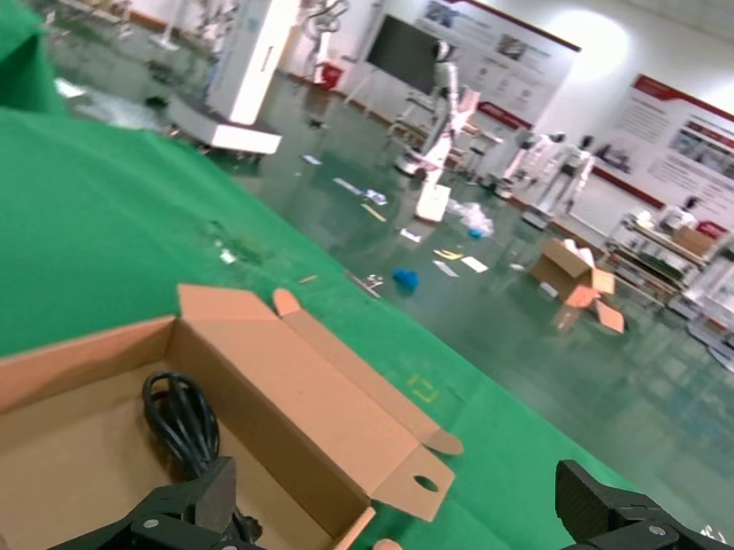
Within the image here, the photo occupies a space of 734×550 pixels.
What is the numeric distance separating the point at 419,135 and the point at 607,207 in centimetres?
302.0

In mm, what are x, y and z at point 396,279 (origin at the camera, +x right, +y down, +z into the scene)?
(166, 6, 2794)

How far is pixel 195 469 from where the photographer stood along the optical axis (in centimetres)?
32.5

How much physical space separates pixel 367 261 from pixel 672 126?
556.7 cm

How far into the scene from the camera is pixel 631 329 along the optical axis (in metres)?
4.520

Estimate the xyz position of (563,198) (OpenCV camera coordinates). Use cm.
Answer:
(291.1, -119.0, 670.9)

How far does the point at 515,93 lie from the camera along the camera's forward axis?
6891 mm

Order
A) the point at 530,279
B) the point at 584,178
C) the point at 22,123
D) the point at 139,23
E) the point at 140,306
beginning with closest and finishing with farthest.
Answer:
the point at 140,306 < the point at 22,123 < the point at 530,279 < the point at 139,23 < the point at 584,178

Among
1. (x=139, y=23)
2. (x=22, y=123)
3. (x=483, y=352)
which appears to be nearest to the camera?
(x=22, y=123)

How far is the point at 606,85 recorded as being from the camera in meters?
6.315

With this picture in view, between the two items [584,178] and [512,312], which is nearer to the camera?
[512,312]

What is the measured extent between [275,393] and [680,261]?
22.946 feet

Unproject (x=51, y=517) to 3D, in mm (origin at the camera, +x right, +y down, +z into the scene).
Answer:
(-199, 149, 277)

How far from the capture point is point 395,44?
23.411 feet

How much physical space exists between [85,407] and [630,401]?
3.406 metres

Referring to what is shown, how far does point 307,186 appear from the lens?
350.9 cm

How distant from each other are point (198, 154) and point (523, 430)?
2.635 feet

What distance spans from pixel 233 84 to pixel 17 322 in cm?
290.1

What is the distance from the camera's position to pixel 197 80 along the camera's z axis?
14.221ft

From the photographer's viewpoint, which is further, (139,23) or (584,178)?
(584,178)

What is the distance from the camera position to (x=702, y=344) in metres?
5.432

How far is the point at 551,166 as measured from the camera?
6.852 meters

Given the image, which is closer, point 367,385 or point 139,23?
point 367,385
